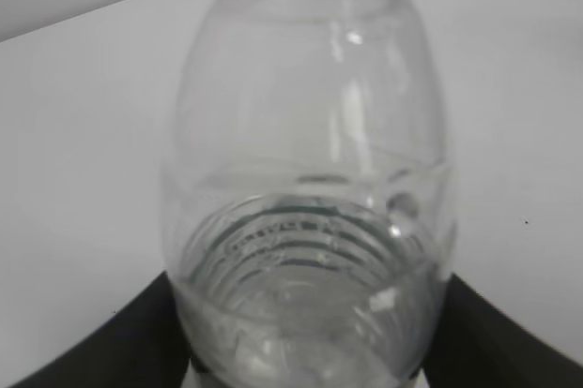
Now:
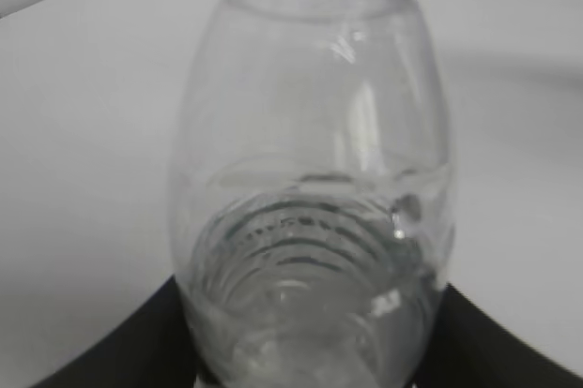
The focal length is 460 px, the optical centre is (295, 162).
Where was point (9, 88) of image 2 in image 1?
[172, 38]
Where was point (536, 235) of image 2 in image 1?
out of view
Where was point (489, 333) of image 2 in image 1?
on the gripper
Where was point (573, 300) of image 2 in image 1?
out of view
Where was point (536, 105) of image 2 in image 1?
out of view
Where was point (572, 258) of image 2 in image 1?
out of view
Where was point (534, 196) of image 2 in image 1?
out of view
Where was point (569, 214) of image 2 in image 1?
out of view
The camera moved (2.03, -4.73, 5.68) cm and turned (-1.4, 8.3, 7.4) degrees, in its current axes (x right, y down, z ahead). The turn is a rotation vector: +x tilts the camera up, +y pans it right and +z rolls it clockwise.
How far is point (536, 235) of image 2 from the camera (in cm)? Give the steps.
Match in image 1: out of view, so can't triangulate
Depth by eye ≈ 22.2 cm
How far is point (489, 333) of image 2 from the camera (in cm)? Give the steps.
Match in image 1: it moves with the camera, so can't triangulate
Depth by eye ≈ 8.4 cm
